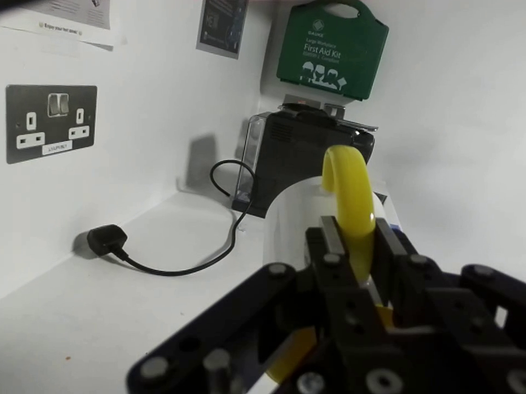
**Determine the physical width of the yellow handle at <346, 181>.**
16 millimetres

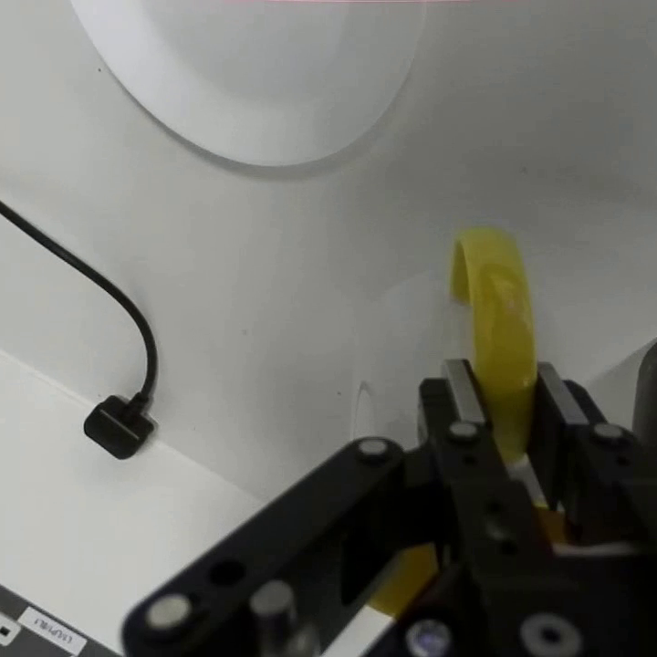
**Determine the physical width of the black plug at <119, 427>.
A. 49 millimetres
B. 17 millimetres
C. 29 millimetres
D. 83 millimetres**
A

